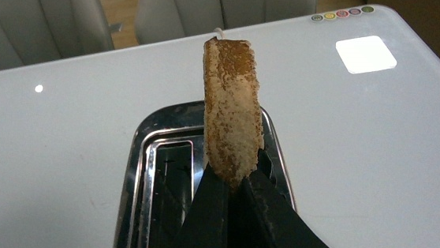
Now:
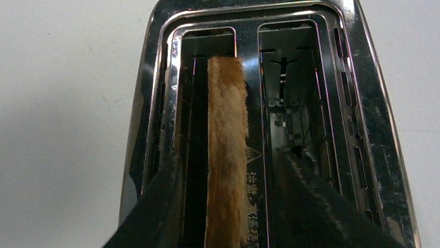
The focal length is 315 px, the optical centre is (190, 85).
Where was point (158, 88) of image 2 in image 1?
[139, 185]
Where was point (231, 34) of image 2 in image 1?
[190, 145]
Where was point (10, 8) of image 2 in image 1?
[12, 124]
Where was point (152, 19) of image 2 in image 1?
[136, 135]
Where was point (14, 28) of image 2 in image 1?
[14, 141]
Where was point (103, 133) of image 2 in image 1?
[89, 234]
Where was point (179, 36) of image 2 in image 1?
[154, 148]
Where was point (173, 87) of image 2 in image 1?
[149, 184]
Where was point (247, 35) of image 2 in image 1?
[200, 146]
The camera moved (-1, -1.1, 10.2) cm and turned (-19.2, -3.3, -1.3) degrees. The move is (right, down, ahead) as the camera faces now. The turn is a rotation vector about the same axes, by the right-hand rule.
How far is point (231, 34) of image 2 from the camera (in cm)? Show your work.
Match in image 1: (190, 145)
Lens distortion: small
Corrected for the turn = (190, 145) rotated by (19.2, 3.3, 1.3) degrees = (208, 39)
Disparity in x = 208 - 231 = -23 px
Pixels from centre = 208 - 190 = 18 px
Depth = (focal length * move right - pixels from centre * move ahead) / disparity = (315 * (-1) - 18 * 10.2) / (-23) = (-315 - 183.6) / (-23) = -498.6 / (-23) = 21.7 cm
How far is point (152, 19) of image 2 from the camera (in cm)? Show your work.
Match in image 1: (136, 135)
Lens distortion: small
Corrected for the turn = (136, 135) rotated by (19.2, 3.3, 1.3) degrees = (155, 27)
Disparity in y = 27 - 19 = 8 px, too small to triangulate
Estimated depth ≈ 23.7 cm
